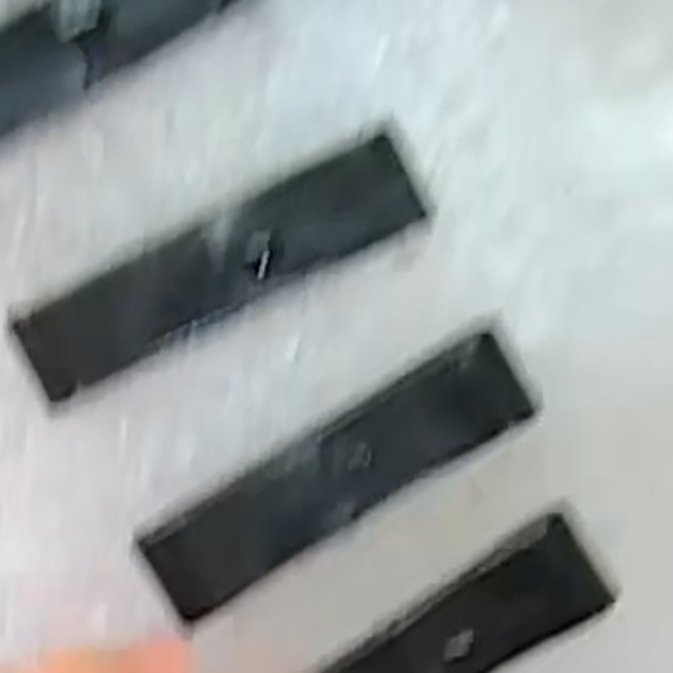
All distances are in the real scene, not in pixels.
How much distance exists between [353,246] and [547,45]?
0.151 feet

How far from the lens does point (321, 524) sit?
199mm

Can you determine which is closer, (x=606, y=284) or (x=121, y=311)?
(x=121, y=311)

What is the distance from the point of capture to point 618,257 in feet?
0.70

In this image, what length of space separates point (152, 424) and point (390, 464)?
0.122 feet

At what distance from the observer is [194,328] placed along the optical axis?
19.7 centimetres

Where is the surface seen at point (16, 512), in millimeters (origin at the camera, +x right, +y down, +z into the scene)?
(-49, 27, 196)

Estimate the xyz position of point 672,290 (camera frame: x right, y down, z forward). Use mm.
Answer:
(55, -8, 217)

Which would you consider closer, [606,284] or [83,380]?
[83,380]

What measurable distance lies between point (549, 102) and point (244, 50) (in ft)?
0.17

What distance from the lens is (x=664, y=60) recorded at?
0.21 m

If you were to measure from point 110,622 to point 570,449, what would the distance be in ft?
0.26

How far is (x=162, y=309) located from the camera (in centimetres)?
19.4

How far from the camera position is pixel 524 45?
20.8 centimetres

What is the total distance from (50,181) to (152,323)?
0.03 m

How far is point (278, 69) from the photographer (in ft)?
0.66

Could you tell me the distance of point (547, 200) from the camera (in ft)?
0.69

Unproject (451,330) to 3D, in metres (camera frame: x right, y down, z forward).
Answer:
(0.018, -0.001, 0.207)

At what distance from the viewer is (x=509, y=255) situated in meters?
0.21
